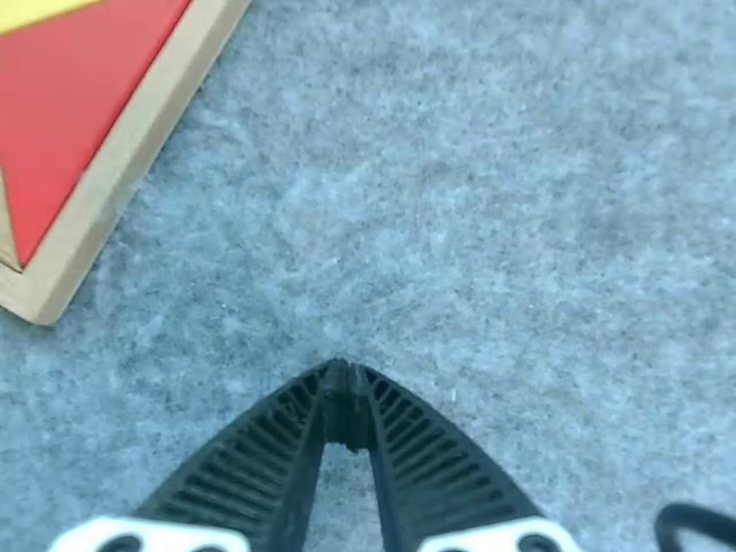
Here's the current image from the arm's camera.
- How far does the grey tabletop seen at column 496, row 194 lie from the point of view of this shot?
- I'd estimate 14.0 cm.
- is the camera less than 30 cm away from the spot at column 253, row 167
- yes
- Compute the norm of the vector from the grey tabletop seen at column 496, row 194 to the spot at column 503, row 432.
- Somewhere around 6.2 cm.
